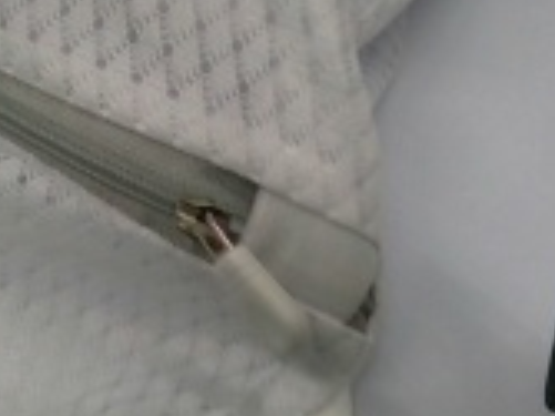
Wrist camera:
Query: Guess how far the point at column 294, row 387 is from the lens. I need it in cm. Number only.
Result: 10.6
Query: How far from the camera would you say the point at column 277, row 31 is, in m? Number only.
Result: 0.109
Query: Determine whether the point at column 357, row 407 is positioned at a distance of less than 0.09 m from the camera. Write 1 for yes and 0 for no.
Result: 0
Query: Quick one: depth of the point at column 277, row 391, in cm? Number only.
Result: 10.6
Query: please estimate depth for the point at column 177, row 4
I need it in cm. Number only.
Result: 12.6
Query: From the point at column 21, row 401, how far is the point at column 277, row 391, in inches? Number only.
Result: 1.6
